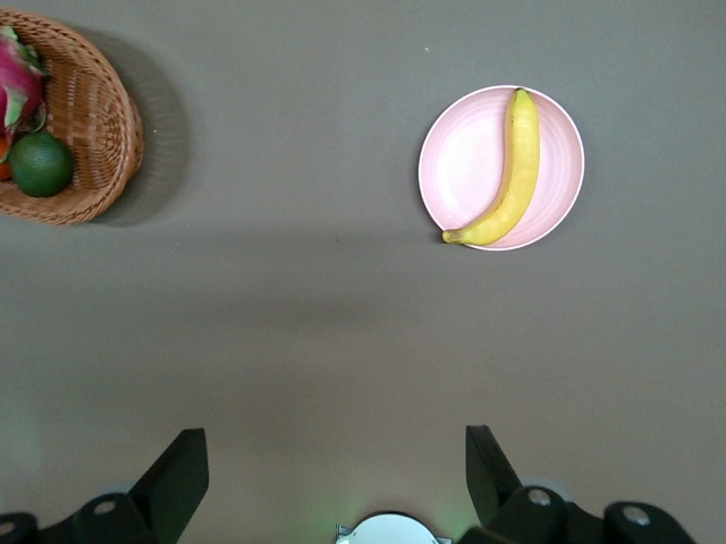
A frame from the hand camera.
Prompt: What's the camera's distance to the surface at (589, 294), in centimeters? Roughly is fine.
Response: about 58 centimeters

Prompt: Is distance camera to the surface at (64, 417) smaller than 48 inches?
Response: yes

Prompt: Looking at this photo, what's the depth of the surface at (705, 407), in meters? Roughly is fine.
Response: about 0.60 meters

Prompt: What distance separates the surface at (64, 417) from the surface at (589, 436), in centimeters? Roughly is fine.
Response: about 83 centimeters

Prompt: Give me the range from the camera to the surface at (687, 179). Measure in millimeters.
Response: about 536 millimeters

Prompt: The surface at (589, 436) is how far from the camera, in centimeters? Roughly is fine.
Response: about 63 centimeters

